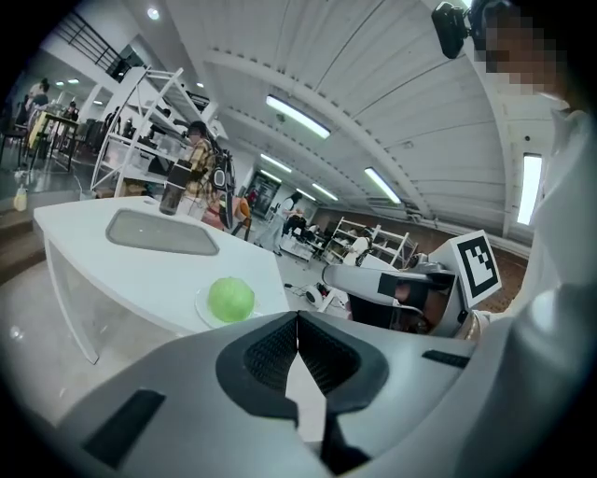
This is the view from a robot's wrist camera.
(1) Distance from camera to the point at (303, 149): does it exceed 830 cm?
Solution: No.
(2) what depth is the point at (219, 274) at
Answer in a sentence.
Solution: The camera sees the point at (219, 274) at a depth of 36 cm.
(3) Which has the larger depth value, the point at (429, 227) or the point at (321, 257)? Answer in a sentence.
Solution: Looking at the point at (429, 227) and the point at (321, 257), the one further back is the point at (321, 257).
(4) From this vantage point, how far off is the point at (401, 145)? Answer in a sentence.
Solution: The point at (401, 145) sits 172 cm from the camera.
